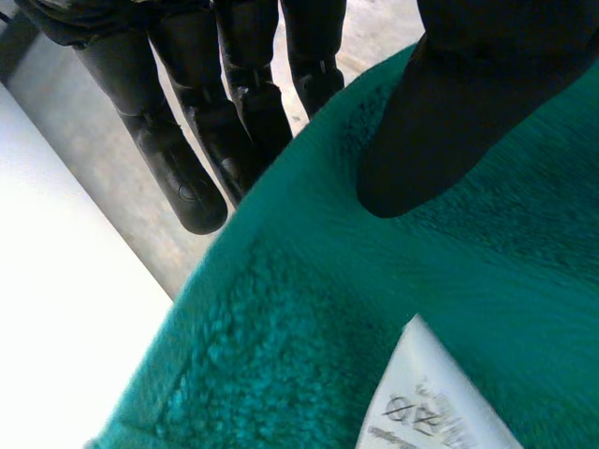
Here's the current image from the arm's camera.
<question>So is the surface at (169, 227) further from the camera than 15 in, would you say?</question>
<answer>Yes</answer>
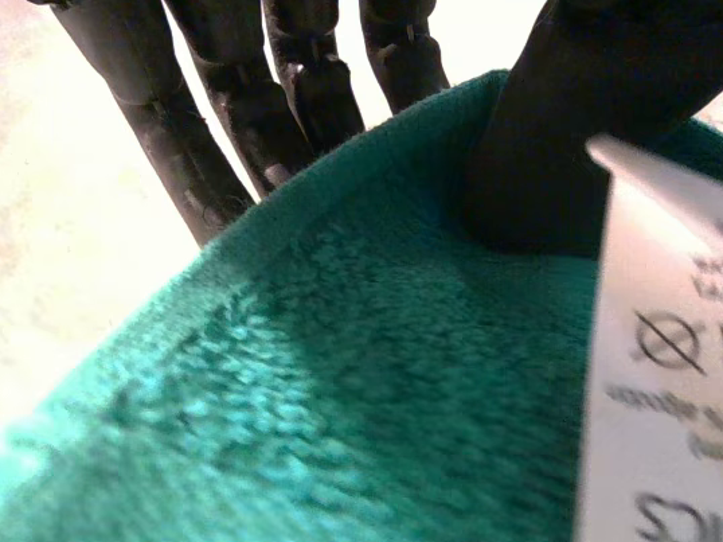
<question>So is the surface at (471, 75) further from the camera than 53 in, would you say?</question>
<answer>No</answer>
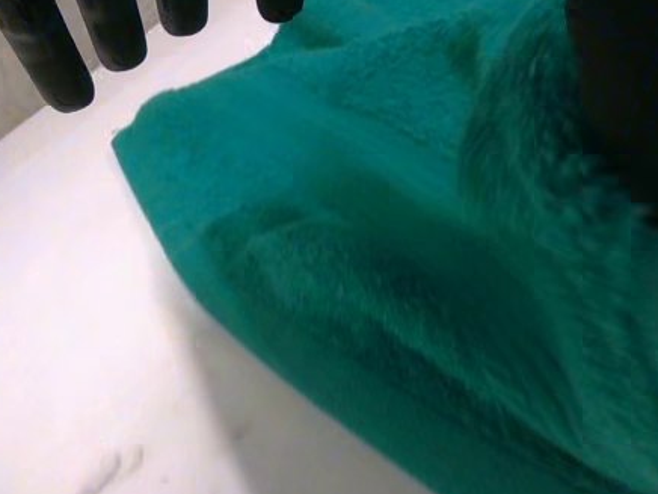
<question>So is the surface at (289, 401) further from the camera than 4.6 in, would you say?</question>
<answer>Yes</answer>
